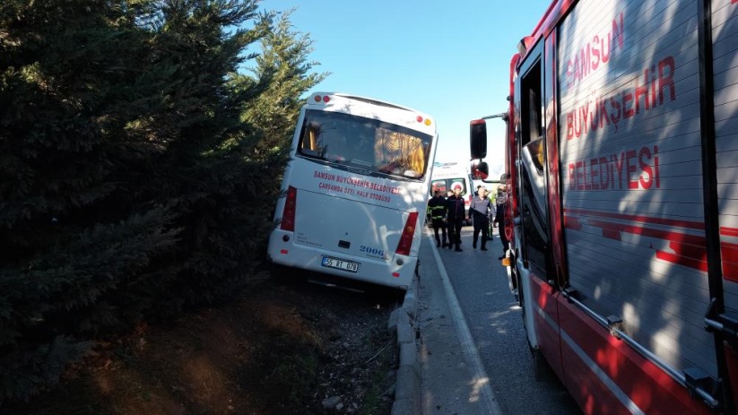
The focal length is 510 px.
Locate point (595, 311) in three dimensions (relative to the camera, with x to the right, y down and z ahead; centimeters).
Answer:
(130, 59, 292)

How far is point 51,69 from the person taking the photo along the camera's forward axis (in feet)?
9.45

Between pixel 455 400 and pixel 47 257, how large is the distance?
358 centimetres

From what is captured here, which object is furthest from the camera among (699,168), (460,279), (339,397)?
(460,279)

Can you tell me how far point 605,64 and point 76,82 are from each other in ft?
9.65

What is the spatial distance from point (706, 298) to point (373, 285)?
21.4ft

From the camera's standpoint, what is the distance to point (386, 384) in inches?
195

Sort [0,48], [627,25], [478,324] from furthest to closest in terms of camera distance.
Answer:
[478,324] → [0,48] → [627,25]

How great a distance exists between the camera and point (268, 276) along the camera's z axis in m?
5.72

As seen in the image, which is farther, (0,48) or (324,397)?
(324,397)

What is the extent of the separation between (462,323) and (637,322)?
16.3 ft

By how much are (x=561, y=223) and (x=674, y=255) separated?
4.58ft

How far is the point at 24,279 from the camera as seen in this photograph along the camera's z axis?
7.78 feet

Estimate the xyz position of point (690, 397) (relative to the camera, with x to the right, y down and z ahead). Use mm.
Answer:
(1207, 715, 1923)

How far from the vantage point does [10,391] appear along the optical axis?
242 cm

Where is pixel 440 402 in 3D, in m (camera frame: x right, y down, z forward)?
(0.67, 1.81, 4.76)

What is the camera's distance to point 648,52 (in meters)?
2.15

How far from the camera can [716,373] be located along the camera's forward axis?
179 centimetres

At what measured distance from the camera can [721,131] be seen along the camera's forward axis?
168cm

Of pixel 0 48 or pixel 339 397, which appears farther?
pixel 339 397

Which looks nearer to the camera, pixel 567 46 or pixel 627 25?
pixel 627 25

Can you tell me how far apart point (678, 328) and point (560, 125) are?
1662mm

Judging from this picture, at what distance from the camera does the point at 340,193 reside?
7.76 m
